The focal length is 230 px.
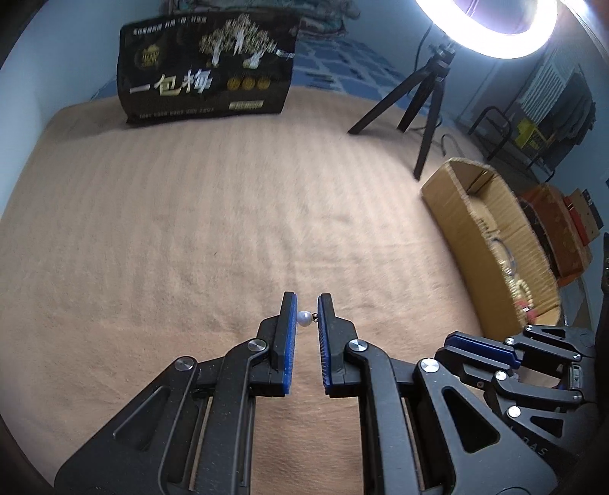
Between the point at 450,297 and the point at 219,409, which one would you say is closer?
the point at 219,409

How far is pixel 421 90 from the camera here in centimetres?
27.4

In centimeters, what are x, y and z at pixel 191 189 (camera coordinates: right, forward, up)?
(-11.2, 20.8, 5.0)

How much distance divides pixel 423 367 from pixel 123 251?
22.4 centimetres

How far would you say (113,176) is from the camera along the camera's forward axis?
0.192m

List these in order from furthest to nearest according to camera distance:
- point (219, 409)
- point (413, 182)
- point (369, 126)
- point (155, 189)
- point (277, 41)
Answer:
point (369, 126), point (413, 182), point (277, 41), point (155, 189), point (219, 409)

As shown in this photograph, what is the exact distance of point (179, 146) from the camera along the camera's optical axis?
23.4cm

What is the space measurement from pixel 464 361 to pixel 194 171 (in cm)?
28.3

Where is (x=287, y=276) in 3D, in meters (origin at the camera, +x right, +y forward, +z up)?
(-0.014, 0.188, -0.030)

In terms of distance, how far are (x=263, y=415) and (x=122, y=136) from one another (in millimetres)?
353

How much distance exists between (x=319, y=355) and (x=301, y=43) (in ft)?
3.133

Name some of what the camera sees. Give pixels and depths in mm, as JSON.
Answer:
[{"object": "black bag", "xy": [205, 72], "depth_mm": 218}, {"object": "white pearl earring", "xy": [303, 318], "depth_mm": 121}, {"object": "tan striped blanket", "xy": [190, 228], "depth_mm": 188}]

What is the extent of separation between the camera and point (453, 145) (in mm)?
420

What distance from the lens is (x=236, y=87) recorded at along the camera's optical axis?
0.246 meters

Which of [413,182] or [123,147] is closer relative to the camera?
[123,147]

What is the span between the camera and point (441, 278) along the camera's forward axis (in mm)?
223

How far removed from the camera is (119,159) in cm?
20.3

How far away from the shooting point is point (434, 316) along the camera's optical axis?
0.198 m
